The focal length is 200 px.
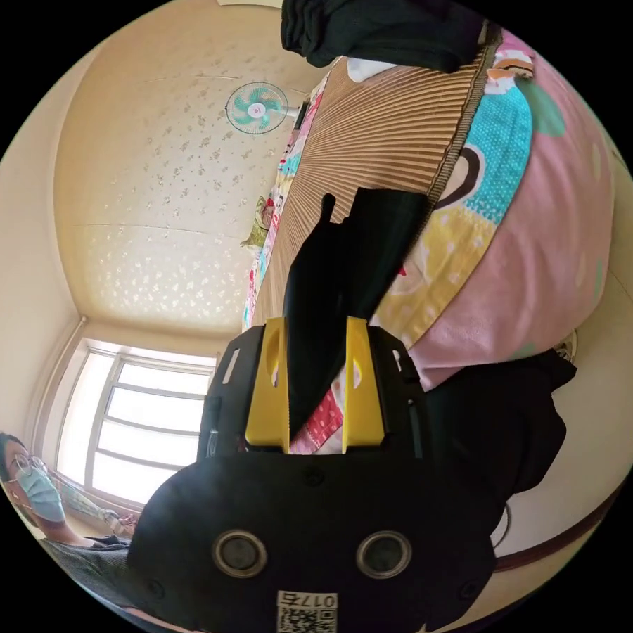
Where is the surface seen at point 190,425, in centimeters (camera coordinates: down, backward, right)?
(101.3, -144.9, -118.4)

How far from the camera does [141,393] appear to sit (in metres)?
1.43

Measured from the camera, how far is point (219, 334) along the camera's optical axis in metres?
2.08

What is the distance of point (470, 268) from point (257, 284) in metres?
1.19

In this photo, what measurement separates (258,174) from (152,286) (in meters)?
1.40

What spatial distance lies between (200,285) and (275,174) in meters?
1.15

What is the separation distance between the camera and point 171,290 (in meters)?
1.57

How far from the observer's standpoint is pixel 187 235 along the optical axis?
1.29m

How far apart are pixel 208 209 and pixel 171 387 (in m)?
1.74

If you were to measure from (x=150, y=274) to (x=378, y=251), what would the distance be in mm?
2024

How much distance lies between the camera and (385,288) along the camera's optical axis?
0.496 feet

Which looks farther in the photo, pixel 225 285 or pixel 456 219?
pixel 225 285

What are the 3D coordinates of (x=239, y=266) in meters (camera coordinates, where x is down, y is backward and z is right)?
(-0.428, -1.589, -0.658)

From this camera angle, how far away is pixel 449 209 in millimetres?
100

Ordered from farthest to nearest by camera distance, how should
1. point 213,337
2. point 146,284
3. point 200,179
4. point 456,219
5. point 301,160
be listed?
point 213,337
point 146,284
point 200,179
point 301,160
point 456,219

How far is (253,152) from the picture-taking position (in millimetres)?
1023

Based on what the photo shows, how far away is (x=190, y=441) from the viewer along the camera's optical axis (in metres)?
1.34

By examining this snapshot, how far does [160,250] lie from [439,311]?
1904 mm

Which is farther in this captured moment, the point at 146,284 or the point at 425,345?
the point at 146,284

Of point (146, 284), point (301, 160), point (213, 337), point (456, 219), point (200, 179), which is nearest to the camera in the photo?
point (456, 219)

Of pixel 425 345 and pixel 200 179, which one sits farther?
pixel 200 179

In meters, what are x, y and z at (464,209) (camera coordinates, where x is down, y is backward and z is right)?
(-0.065, -0.089, 0.089)

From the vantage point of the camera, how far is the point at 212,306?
180.5cm
